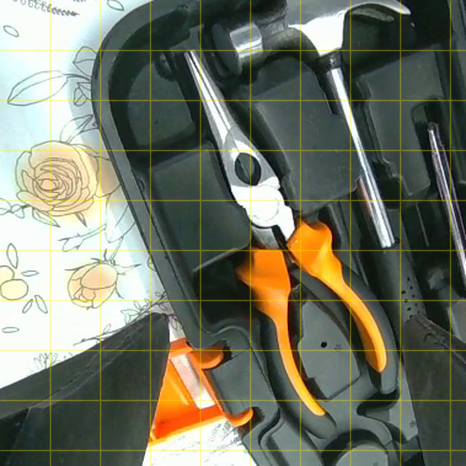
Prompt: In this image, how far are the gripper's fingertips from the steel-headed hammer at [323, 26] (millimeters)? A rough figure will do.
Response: Approx. 107 mm.

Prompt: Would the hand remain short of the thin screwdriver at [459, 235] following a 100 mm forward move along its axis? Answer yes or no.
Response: No.

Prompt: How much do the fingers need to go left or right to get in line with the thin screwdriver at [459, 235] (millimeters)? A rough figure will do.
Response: 78 mm right.

